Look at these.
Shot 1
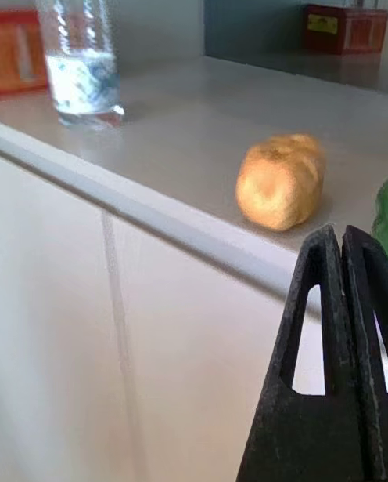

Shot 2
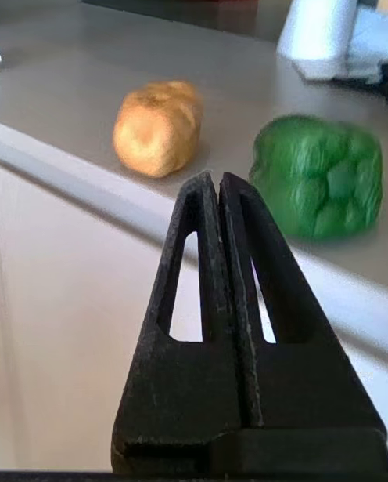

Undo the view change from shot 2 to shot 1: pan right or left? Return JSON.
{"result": "right"}

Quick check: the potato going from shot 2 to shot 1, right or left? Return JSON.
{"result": "right"}

